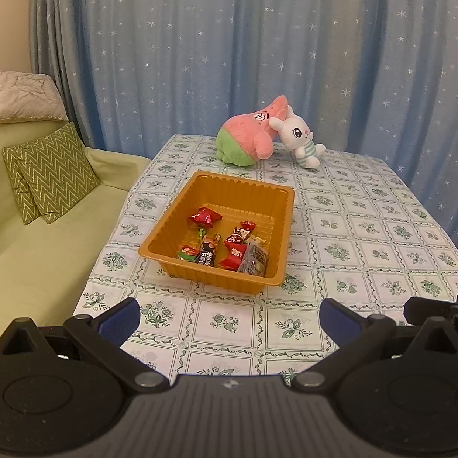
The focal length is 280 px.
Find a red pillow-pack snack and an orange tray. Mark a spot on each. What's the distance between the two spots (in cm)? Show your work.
Red pillow-pack snack: at (205, 217), depth ≈ 52.0 cm
Orange tray: at (240, 199), depth ≈ 58.7 cm
Difference across the image ≈ 8.2 cm
Depth difference = 58.7 − 52.0 = 6.7 cm
Straight-line distance = √(difference across the image² + depth difference²) = √(8.2² + 6.7²) = 10.6 cm
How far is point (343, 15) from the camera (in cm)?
63.1
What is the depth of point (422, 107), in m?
0.794
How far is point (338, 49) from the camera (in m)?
0.717
